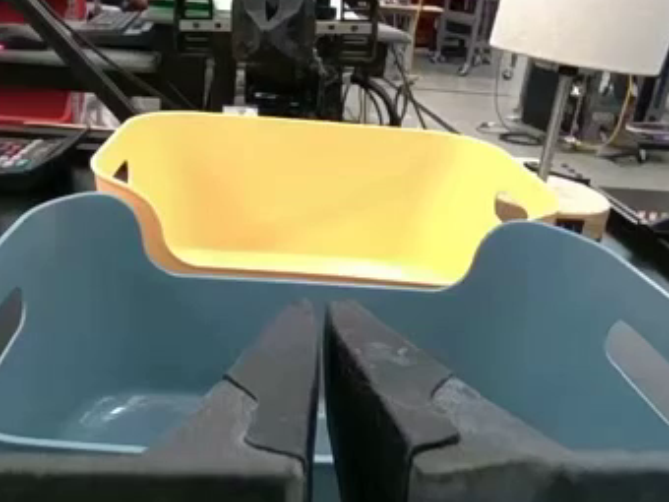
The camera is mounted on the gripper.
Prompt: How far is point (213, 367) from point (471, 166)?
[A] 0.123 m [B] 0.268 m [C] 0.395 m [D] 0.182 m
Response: B

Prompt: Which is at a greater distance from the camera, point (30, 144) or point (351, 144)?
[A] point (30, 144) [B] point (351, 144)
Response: A

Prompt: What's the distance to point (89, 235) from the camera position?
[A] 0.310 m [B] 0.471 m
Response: A

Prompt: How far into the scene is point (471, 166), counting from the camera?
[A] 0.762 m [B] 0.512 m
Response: B

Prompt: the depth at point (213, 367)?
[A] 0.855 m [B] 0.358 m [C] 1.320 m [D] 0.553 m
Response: B

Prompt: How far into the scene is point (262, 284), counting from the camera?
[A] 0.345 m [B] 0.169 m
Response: A

